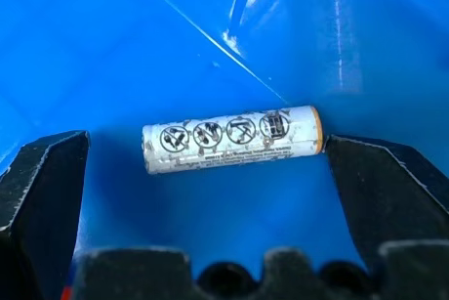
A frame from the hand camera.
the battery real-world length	2 in
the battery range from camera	4 in
